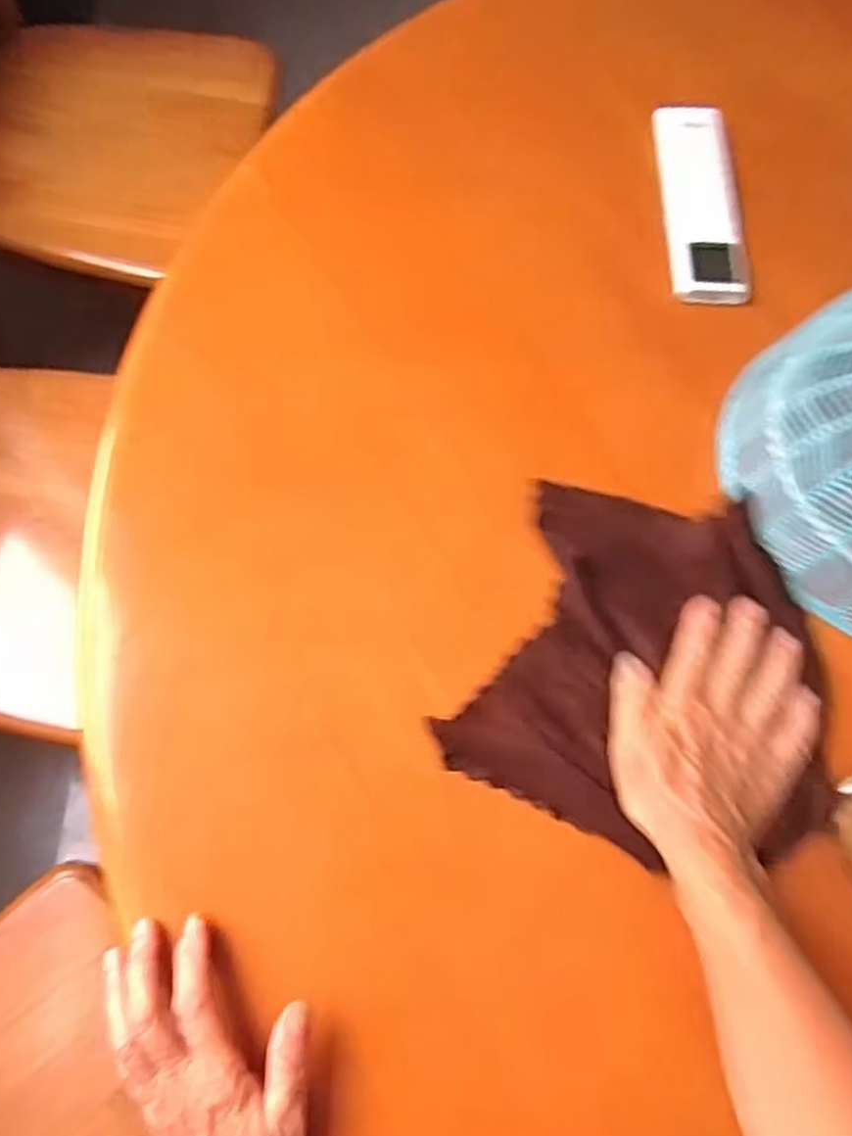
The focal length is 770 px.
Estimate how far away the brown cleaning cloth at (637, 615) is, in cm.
45.3
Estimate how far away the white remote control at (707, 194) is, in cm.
56.2
